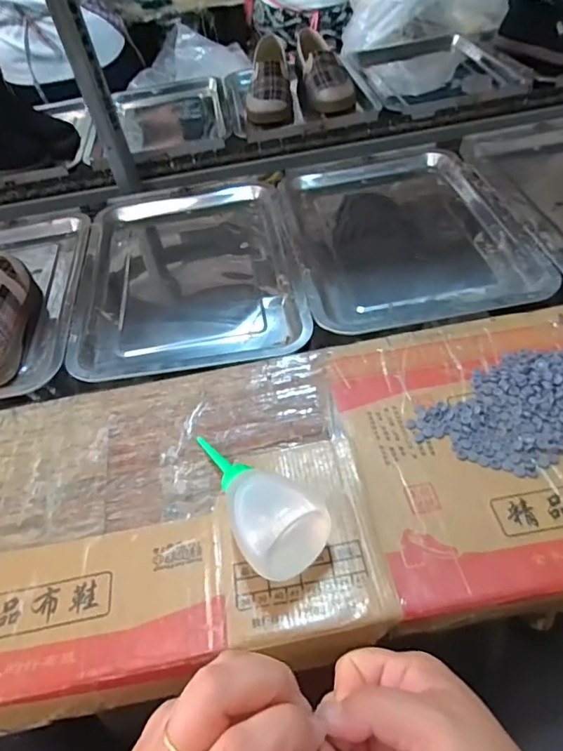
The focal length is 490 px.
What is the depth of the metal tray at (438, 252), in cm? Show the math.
Edge pixels: (307, 298), (548, 254)
Real size parallel to the image plane ≈ 31.2 cm
Apparent size = √((548 − 307)² + (298 − 254)²) = 245 px
Depth = focal length × real size ÷ apparent size = 490 × 31.2 ÷ 245 = 62.4 cm
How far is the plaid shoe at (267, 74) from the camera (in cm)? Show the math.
Edge pixels: (265, 34), (270, 126)
Real size parallel to the image plane ≈ 17.8 cm
Apparent size = √((270 − 265)² + (126 − 34)²) = 92 px
Depth = focal length × real size ÷ apparent size = 490 × 17.8 ÷ 92 = 94.8 cm
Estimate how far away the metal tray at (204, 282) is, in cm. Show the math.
Edge pixels: (71, 323), (312, 323)
Real size parallel to the image plane ≈ 30.3 cm
Apparent size = 312 − 71 = 241 px
Depth = focal length × real size ÷ apparent size = 490 × 30.3 ÷ 241 = 61.6 cm
